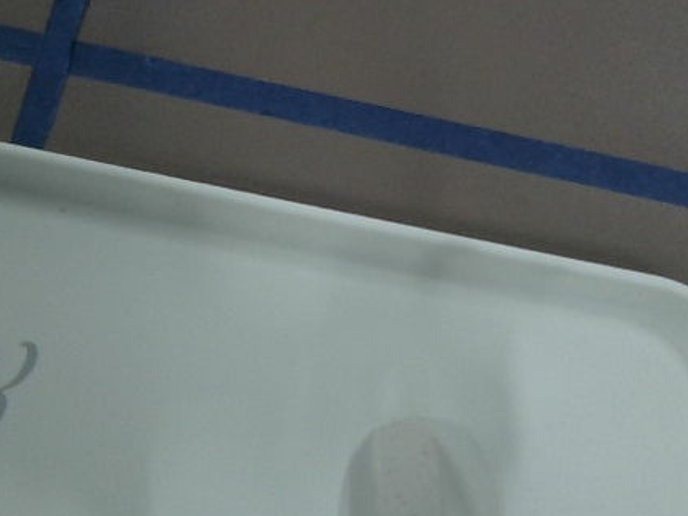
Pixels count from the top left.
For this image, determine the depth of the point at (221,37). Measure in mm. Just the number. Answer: 211
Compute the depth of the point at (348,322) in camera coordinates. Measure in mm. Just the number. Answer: 197
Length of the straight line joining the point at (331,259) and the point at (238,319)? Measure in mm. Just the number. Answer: 29
